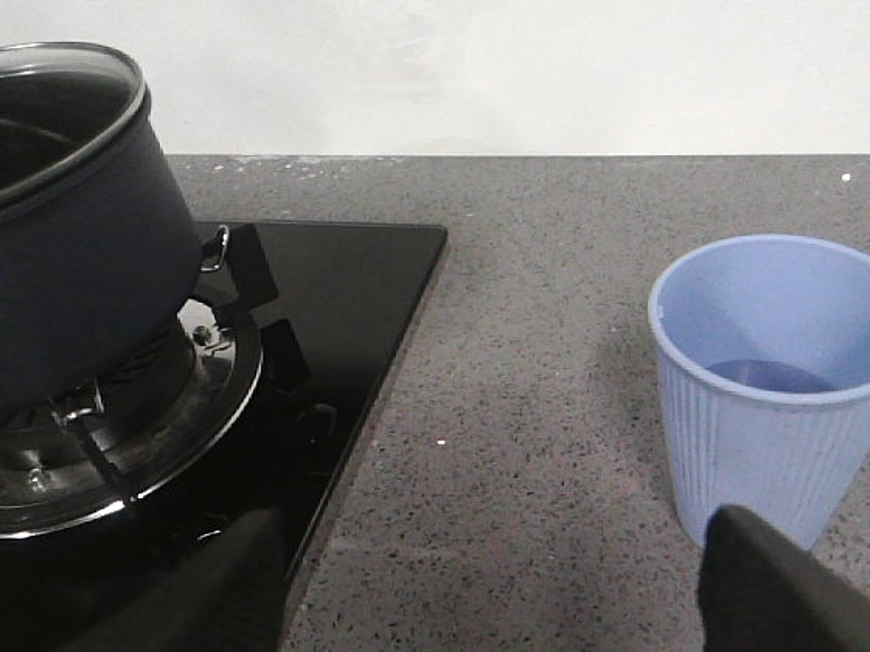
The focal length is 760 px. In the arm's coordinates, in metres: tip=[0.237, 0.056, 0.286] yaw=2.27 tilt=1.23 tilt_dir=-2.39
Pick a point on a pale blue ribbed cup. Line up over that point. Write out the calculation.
Pale blue ribbed cup: at (793, 337)
Spot straight below the gripper: below the image
Error right in the image: about 0.097 m
Error up in the image: about 0.147 m
Image right, in the arm's axes = (cos(yaw), sin(yaw)) = (cos(2.27), sin(2.27)) = (-0.644, 0.765)
Image up, in the arm's axes = (-sin(yaw), cos(yaw)) = (-0.765, -0.644)
Move = error right * image right + error up * image up = 0.097 * (-0.644, 0.765) + 0.147 * (-0.765, -0.644) = (-0.175, -0.020) m
Target = tip + move = (0.237, 0.056) + (-0.175, -0.020) = (0.062, 0.036) m
Length of the move = sqrt((-0.175)^2 + (-0.020)^2) = 0.176 m
Lined up before moving (within 0.02 m)? 0.176 >= 0.02, so no
